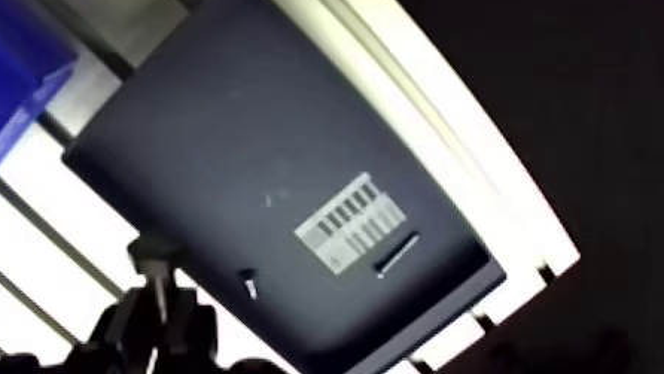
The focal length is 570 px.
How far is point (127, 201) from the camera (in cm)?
29.4
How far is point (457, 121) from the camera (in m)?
0.285
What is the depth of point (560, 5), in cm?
108.3
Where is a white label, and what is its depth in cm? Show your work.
Position in the image: (359, 216)
Edges: (316, 254), (386, 194)
Size in the image = sqrt((386 - 316)^2 + (254 - 194)^2) = 92 px
Real size: about 5.0 cm
Distance = focal length * real size / size in the image = 570 * 5.0 / 92 = 31.0 cm
